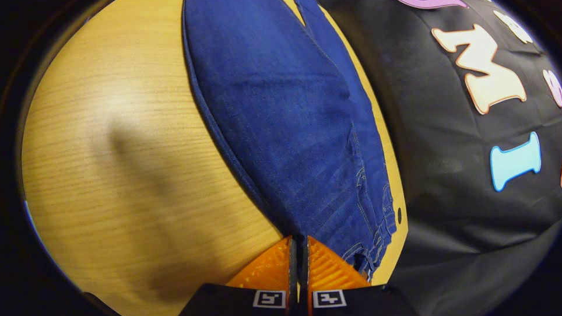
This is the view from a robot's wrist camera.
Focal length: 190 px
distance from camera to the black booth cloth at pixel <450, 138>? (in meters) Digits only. 0.399
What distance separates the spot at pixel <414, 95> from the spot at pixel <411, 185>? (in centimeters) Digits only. 36.2
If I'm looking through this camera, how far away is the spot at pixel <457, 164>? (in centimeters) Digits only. 39.8
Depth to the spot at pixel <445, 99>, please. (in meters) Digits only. 0.375
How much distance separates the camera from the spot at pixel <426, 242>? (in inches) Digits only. 20.6
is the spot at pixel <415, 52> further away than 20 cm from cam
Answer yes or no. Yes
